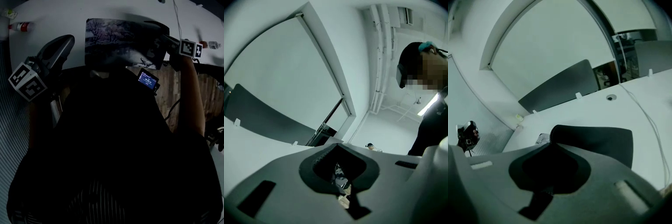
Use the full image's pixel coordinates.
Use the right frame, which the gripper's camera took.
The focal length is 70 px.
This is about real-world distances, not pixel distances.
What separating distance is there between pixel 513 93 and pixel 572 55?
0.912m

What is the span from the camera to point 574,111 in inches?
18.14

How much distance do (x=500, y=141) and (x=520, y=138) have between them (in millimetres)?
346

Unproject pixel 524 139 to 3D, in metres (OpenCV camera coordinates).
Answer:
(-0.318, 0.258, 0.531)

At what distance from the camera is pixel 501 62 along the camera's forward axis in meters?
0.508

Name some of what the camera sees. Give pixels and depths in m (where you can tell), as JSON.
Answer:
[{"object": "desk", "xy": [602, 110], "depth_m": 0.348}, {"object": "mat", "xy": [597, 140]}]

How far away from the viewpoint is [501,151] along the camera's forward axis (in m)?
0.572

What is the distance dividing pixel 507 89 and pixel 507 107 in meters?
0.297

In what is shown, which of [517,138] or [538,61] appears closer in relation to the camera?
[538,61]

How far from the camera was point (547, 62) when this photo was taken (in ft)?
1.697

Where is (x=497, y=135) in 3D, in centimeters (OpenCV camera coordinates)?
(-76.3, 29.3, 59.2)

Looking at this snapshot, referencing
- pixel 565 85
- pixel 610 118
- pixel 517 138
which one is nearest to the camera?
pixel 610 118

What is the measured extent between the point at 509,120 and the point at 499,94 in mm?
406

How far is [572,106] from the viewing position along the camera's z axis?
1.677 feet

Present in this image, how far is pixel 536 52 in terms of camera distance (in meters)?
0.457

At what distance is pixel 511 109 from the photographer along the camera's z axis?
81.9 cm

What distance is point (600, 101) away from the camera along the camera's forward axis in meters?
0.401

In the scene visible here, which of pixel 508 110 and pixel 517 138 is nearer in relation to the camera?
pixel 517 138
